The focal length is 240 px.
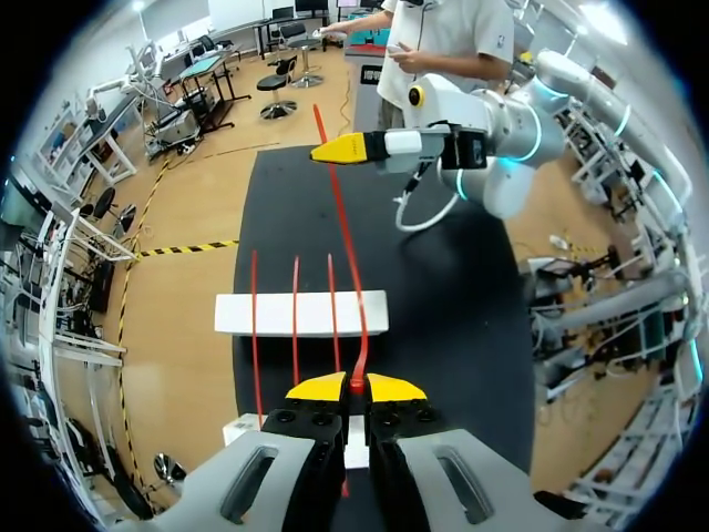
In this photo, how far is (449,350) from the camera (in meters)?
0.44

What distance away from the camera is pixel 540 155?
24.2 cm

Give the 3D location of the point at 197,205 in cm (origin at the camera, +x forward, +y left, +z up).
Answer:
(139.4, 121.0, 51.0)

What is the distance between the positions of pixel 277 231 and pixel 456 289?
42.2 cm

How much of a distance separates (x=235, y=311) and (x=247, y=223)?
10.28 inches

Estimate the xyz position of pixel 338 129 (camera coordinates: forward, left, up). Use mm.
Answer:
(1711, 182, 1225)

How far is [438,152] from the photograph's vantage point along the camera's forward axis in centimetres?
21.3

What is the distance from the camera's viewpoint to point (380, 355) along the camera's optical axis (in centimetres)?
43.3

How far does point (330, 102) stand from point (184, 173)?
1544 mm

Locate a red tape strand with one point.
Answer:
(351,253)

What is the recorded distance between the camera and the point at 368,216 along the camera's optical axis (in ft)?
1.74

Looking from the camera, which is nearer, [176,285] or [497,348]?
[497,348]

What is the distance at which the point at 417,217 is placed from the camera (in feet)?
1.77

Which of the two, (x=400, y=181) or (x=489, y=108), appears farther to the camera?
(x=400, y=181)

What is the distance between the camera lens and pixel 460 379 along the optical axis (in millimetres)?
423

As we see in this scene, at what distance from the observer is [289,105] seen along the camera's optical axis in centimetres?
176.6

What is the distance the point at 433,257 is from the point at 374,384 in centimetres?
45.4

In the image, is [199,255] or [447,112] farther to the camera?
[199,255]
